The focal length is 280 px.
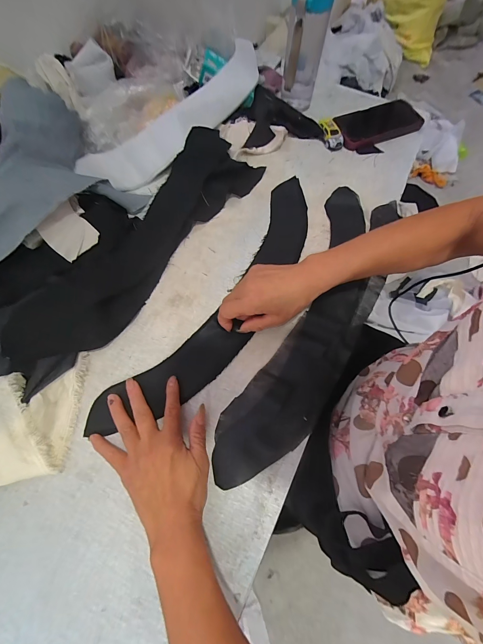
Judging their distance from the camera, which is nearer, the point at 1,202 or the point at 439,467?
the point at 439,467

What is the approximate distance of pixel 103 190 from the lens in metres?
0.408

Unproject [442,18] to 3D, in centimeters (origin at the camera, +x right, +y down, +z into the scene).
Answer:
(95.5, -144.0, 133.5)

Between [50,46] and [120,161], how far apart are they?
0.341m

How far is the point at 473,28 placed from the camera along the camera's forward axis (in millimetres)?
1426

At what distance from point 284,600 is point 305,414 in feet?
1.859

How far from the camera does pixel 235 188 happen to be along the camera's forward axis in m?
0.467

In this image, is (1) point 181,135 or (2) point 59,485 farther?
(1) point 181,135

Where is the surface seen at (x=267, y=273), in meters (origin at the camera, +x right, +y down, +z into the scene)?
(0.031, -0.059, 0.339)

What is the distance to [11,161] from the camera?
13.82 inches

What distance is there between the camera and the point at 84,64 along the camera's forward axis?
1.526 feet

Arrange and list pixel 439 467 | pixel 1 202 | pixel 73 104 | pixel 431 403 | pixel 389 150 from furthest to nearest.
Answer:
1. pixel 389 150
2. pixel 73 104
3. pixel 1 202
4. pixel 431 403
5. pixel 439 467

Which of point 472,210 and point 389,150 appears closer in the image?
point 472,210

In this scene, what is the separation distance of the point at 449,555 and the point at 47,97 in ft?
2.160

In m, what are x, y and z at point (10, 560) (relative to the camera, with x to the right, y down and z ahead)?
(-0.230, 0.237, 0.282)

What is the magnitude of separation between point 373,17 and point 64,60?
1403mm

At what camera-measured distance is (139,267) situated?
407mm

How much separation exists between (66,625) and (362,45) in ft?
5.539

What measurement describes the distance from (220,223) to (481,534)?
436 mm

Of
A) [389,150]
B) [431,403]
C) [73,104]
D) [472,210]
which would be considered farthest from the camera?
[389,150]

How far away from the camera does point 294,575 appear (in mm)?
617

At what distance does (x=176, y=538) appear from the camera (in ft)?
0.826

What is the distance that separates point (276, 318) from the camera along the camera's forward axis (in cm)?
34.2
